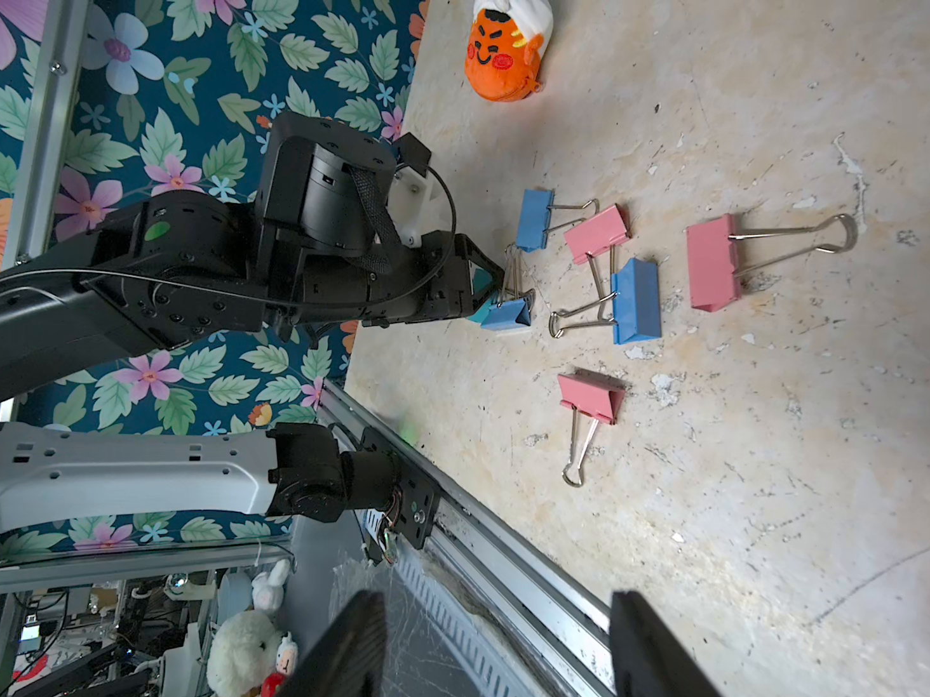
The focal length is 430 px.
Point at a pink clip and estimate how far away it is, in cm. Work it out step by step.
Position in the image: (599, 233)
Edge pixels: (572, 249), (623, 221)
Size in pixels = √((623 − 572)² + (249 − 221)²) = 58 px
True size ≈ 4.4 cm
Depth = focal length × true size / size in pixels = 430 × 4.4 / 58 = 32.6 cm
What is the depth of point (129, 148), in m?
0.567
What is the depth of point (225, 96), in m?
0.617
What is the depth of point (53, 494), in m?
0.308
